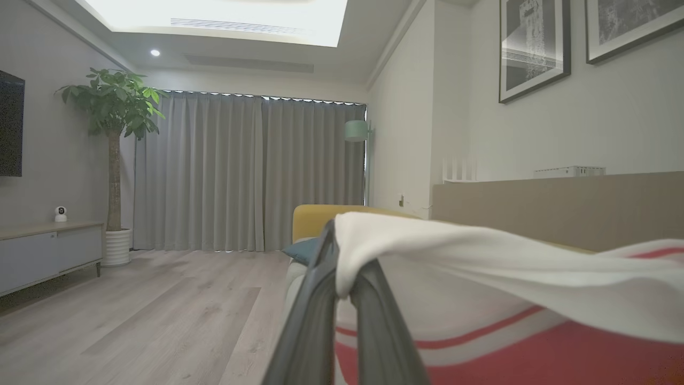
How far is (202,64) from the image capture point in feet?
10.582

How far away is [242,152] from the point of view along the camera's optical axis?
3.505m

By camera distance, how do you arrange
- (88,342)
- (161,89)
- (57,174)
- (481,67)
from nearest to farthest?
(88,342) → (481,67) → (57,174) → (161,89)

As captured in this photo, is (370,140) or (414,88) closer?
(414,88)

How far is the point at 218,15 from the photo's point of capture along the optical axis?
2.255m

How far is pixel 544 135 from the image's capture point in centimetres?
121.9

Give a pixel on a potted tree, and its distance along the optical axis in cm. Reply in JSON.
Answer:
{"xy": [115, 107], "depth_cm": 245.6}

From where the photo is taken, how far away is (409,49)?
2.216 metres

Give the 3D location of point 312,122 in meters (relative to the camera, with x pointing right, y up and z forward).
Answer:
(-0.401, 1.142, 3.636)

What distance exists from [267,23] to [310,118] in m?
1.383

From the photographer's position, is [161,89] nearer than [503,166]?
No

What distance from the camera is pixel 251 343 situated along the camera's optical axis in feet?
4.531

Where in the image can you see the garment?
(481, 299)

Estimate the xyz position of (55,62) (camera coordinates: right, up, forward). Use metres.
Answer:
(-2.494, 1.231, 2.102)

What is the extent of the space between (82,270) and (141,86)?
1.955m

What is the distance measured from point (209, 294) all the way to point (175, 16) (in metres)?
2.443

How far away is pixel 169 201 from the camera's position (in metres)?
3.410

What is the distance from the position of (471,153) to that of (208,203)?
10.421 ft

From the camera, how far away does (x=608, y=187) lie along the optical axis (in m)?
0.715
